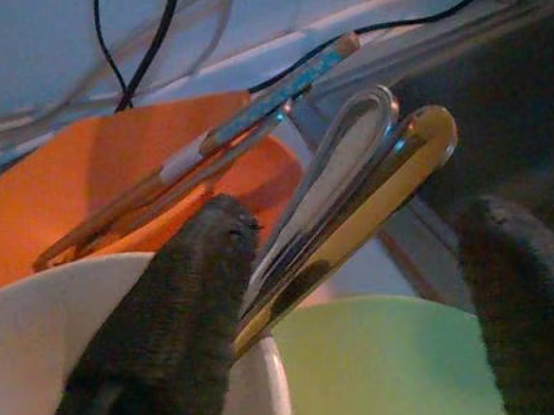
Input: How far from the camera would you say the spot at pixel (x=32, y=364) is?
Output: 17.4 centimetres
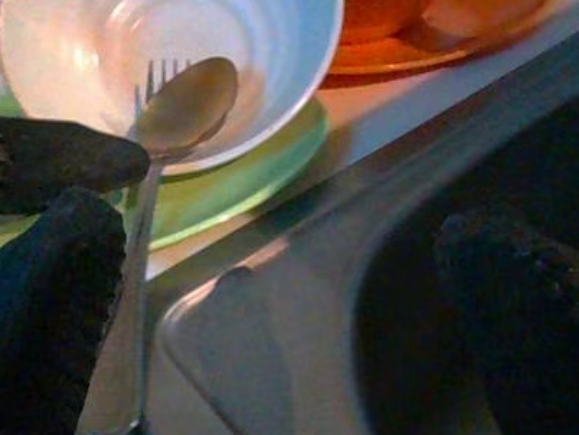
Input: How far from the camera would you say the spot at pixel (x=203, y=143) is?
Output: 25.0 centimetres
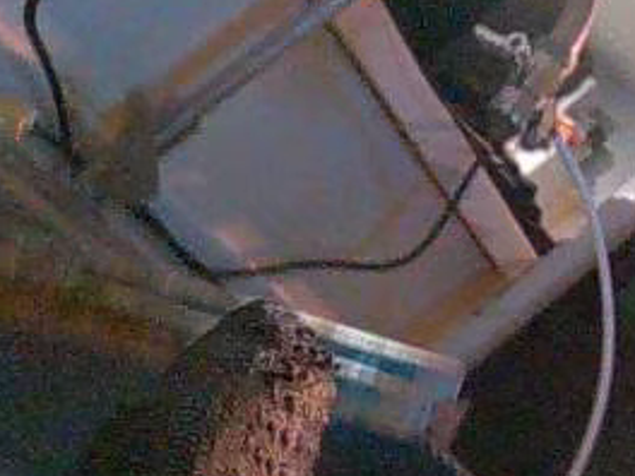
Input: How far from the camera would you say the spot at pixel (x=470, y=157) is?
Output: 79.0 centimetres
